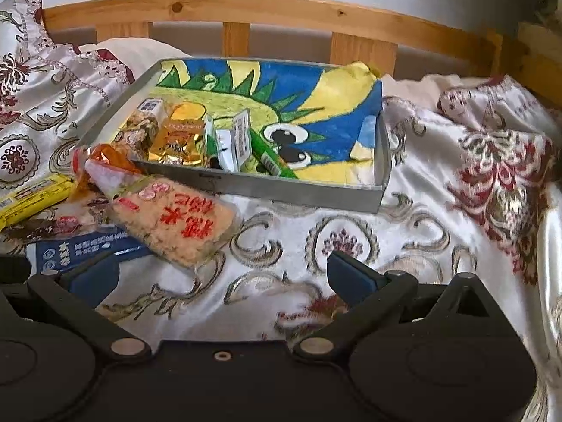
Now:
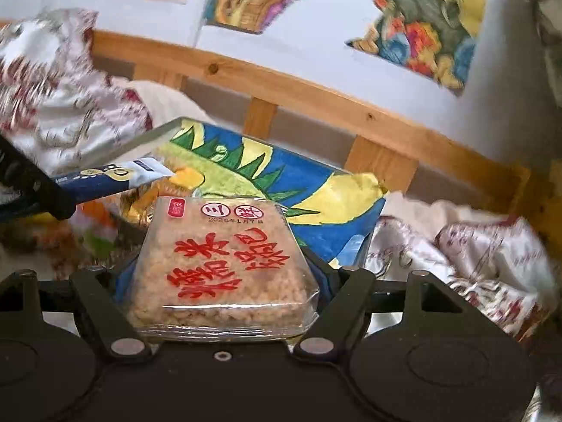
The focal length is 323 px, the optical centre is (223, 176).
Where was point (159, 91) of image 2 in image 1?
[129, 43]
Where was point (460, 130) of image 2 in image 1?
[427, 10]
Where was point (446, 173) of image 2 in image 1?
[426, 50]
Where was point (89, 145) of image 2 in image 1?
[81, 112]
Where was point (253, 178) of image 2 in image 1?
[251, 94]
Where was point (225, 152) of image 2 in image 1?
[214, 80]
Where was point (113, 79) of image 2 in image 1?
[80, 47]
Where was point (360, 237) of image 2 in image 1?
[372, 117]
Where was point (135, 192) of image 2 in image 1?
[147, 137]
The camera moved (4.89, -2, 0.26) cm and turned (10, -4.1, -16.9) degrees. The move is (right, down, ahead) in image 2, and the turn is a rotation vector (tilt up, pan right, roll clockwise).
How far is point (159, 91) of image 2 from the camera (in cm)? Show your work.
Match in image 1: (129, 43)
Lens distortion: too large to triangulate
Estimated depth: about 56.2 cm
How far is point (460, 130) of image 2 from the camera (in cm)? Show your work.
Match in image 1: (427, 10)
Lens distortion: too large to triangulate
Estimated depth: about 45.2 cm
